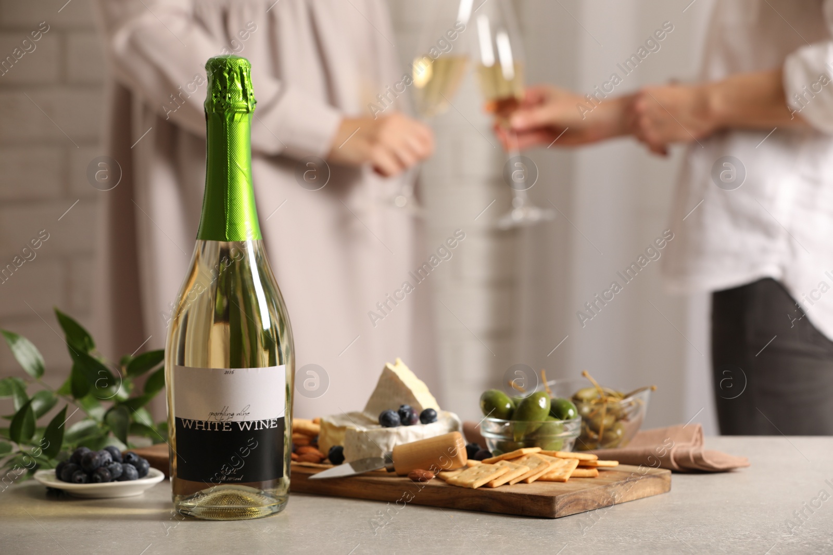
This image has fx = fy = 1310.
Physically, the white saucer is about four inches in length.
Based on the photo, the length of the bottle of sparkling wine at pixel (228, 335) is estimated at twelve inches.
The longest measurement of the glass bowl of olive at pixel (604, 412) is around three inches.
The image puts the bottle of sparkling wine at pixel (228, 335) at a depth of thirty-five inches.
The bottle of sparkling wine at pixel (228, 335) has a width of three inches.
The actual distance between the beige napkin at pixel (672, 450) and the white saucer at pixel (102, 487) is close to seventeen inches.
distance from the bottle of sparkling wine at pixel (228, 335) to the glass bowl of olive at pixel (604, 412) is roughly thirteen inches
